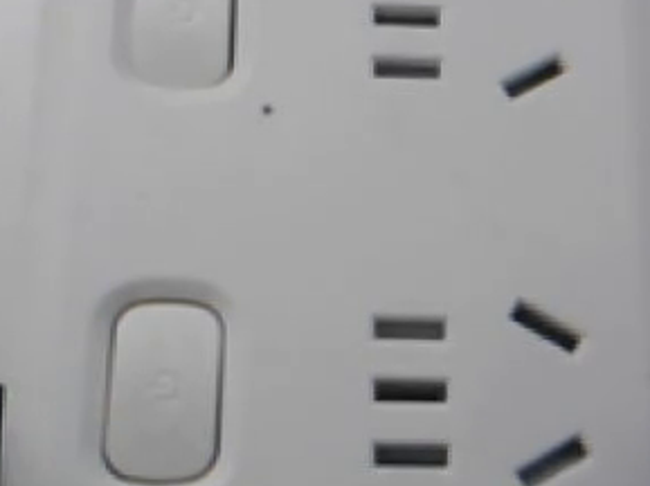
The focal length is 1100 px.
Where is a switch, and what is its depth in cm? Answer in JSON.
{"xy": [167, 361], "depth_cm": 10.3}
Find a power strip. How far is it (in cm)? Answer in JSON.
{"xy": [351, 482], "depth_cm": 10.1}
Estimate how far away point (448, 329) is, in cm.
10.5
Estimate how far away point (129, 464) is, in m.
0.101
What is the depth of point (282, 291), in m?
0.105
